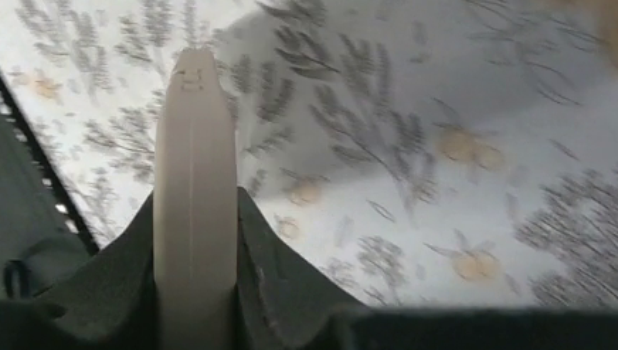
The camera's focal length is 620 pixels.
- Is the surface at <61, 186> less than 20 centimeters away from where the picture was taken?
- no
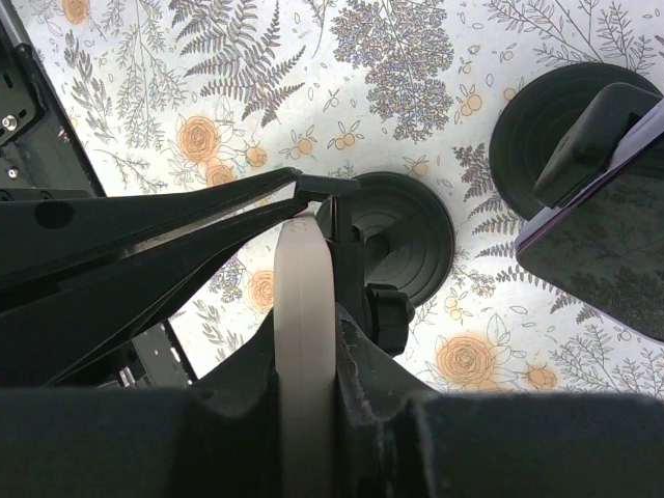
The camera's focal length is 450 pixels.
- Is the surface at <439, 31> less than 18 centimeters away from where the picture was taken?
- no
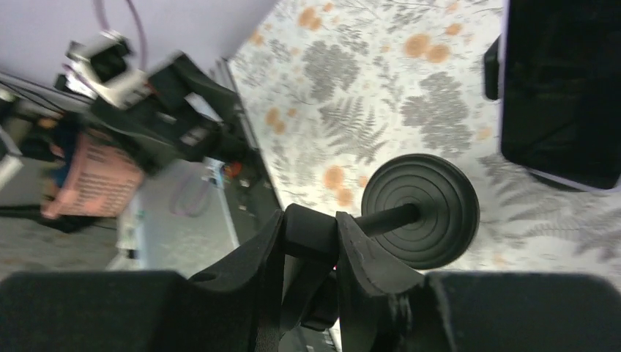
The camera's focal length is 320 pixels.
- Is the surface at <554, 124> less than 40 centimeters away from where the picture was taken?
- yes
